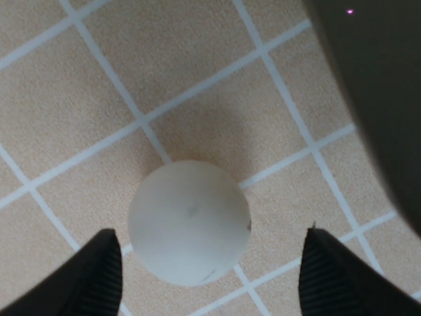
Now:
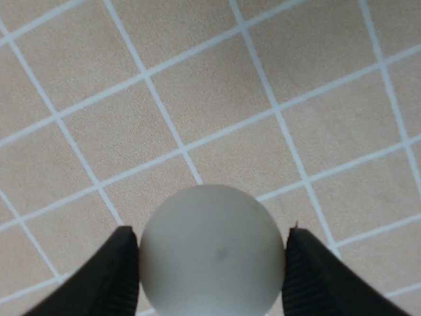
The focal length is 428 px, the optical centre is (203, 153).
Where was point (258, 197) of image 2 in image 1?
[193, 309]
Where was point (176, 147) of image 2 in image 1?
hidden
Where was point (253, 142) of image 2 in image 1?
hidden
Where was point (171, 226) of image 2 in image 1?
moved
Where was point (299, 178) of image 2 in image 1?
[238, 283]
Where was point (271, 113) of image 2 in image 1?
hidden
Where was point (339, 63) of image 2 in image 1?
[264, 152]
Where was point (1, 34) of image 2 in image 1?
out of view
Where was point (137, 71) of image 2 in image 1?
[21, 183]
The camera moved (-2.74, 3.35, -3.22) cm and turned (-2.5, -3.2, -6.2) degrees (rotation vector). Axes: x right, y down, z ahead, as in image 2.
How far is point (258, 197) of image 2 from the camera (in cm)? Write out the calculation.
Same point in image 1: (193, 309)
Lens distortion: small
Without the rotation = (193, 309) rotated by (2.5, 3.2, 6.2) degrees = (201, 287)
Disparity in y = 287 - 197 = 90 px
Pixels from centre = 287 - 153 = 134 px
Depth = (focal length * move down - pixels from centre * move ahead) / disparity = (428 * 3.35 - 134 * (-3.22)) / 90 = (1433.8 - (-431.48)) / 90 = 1865.28 / 90 = 20.7 cm
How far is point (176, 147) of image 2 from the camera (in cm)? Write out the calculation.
Same point in image 1: hidden, so can't triangulate
Depth ≈ 19.9 cm
